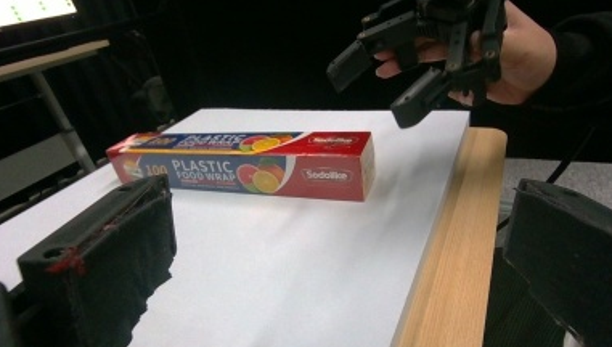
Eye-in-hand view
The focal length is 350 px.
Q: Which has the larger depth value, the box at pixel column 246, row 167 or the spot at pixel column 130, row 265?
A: the box at pixel column 246, row 167
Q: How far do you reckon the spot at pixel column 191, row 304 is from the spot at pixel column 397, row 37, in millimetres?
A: ~271 mm
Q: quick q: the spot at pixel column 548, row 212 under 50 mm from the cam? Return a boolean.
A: false
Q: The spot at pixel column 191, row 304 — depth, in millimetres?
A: ~269 mm
